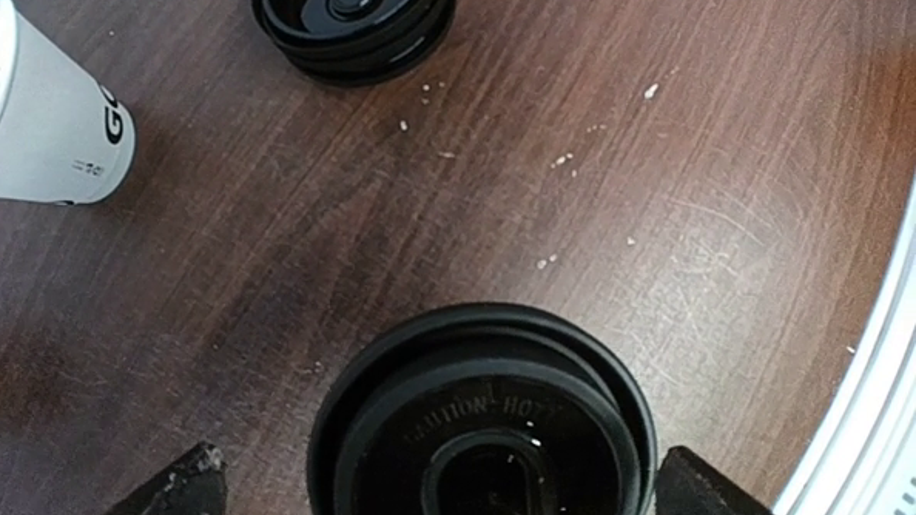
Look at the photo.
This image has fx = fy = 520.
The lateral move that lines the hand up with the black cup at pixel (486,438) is 1 cm to the right.
